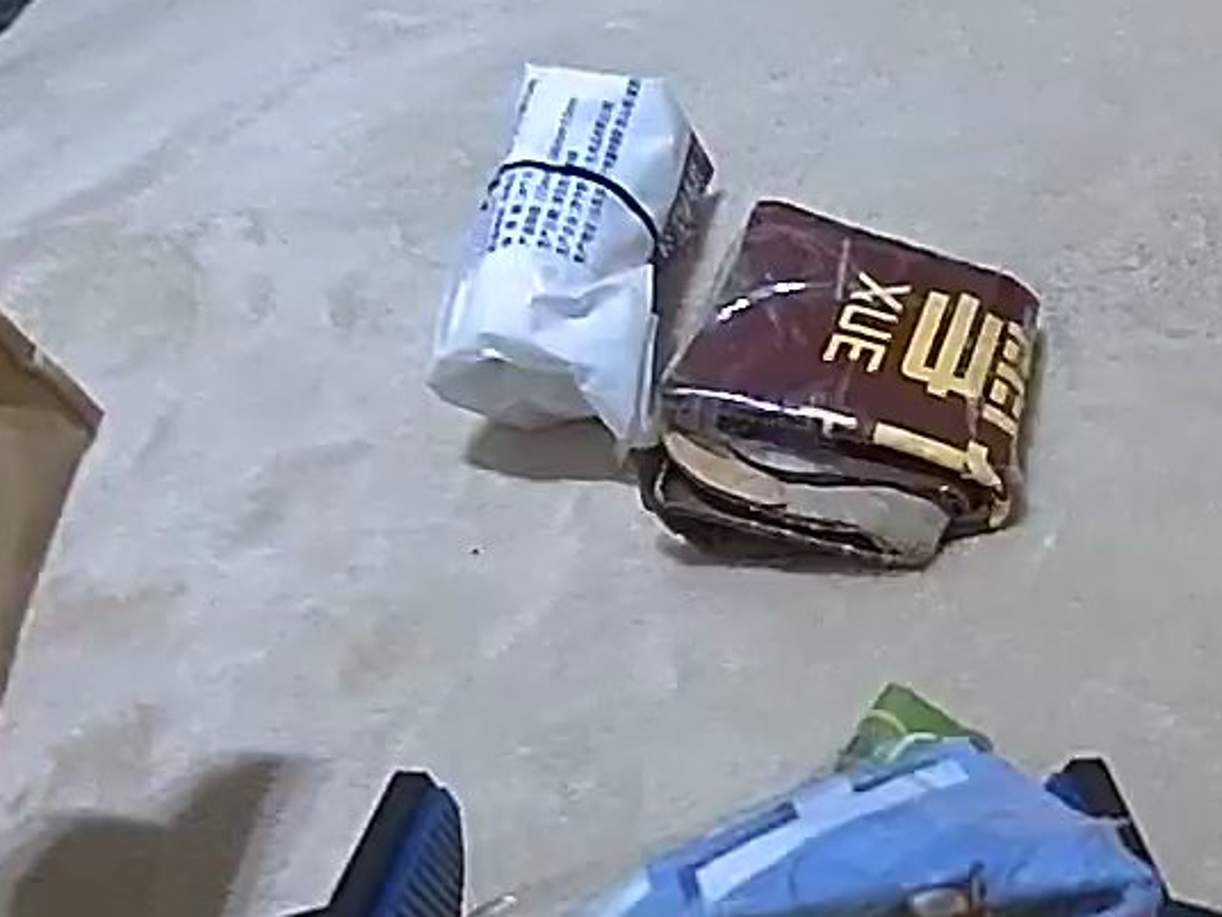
Cropping steadily from the right border, which object starts losing pixels first: the white rolled wrapper or the brown packet located at (867, 411)?
=> the brown packet
Does the brown packet located at (867, 411) sit sideways between the white rolled wrapper and the image's right edge?
=> yes
